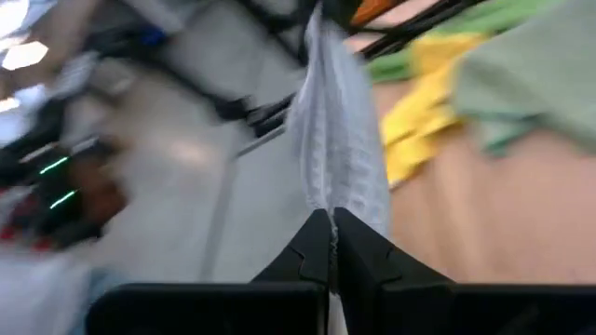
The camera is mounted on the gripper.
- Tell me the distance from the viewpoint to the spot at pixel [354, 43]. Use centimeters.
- 73.8 cm from the camera.
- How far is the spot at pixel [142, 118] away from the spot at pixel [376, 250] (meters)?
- Around 6.080 m.
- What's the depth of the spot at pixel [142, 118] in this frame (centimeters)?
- It's 537.7 cm away.
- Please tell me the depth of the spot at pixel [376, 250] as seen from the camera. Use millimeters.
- About 72 mm.
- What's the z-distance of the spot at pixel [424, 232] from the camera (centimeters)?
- Close to 42.9 cm.
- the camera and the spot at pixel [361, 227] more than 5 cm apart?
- yes
